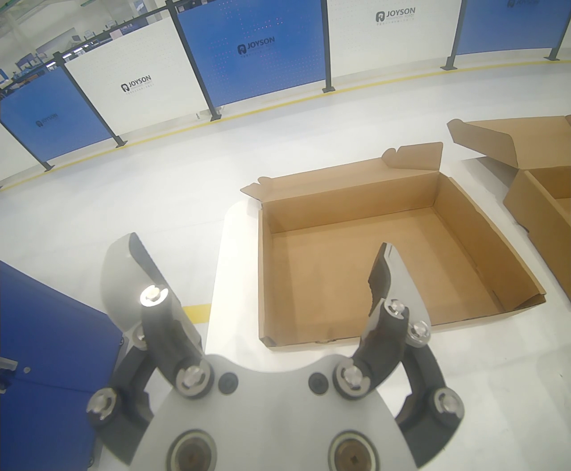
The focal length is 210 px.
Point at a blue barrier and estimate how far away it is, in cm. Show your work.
Position in the image: (250, 48)
Edge pixels: (195, 58), (322, 27)
Apparent size = sqrt((322 - 195)**2 + (58 - 27)**2) = 131 px
Real size ~ 143.9 cm
Distance = focal length * real size / apparent size = 210 * 143.9 / 131 = 230.7 cm
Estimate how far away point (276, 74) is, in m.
2.507
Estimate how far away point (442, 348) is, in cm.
24.9
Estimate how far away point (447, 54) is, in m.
2.310
